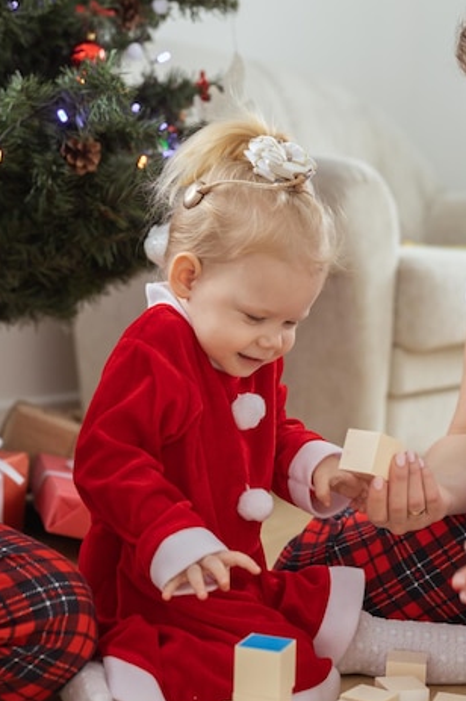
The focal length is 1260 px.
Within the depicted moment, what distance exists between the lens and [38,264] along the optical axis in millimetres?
2014

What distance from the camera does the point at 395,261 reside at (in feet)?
8.56

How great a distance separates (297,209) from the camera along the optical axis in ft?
4.75

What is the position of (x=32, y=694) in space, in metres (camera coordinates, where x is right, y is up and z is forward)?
(-0.22, -0.37, 1.37)

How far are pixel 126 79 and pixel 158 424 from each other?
0.92 meters

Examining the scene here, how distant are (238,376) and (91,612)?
0.32m

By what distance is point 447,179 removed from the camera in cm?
452

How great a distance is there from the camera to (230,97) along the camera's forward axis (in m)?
2.21

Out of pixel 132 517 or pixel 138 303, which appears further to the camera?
pixel 138 303

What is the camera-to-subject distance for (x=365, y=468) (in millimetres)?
1387

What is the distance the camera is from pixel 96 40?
205 cm

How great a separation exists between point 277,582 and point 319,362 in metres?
1.12

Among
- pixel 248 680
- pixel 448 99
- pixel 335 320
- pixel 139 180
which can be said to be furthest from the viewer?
pixel 448 99

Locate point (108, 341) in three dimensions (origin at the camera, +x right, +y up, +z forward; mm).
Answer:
(-286, 21, 2897)

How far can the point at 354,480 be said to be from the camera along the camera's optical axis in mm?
1499

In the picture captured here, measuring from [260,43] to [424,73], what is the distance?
91cm

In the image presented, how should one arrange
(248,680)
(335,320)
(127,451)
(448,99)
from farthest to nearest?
1. (448,99)
2. (335,320)
3. (127,451)
4. (248,680)

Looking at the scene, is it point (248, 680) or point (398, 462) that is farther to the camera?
point (398, 462)

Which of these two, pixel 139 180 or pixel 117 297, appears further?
pixel 117 297

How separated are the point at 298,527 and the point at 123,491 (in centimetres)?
91

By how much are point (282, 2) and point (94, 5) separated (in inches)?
76.8

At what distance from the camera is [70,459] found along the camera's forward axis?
90.1 inches

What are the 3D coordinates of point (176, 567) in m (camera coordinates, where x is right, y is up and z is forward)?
(-0.06, -0.22, 1.30)
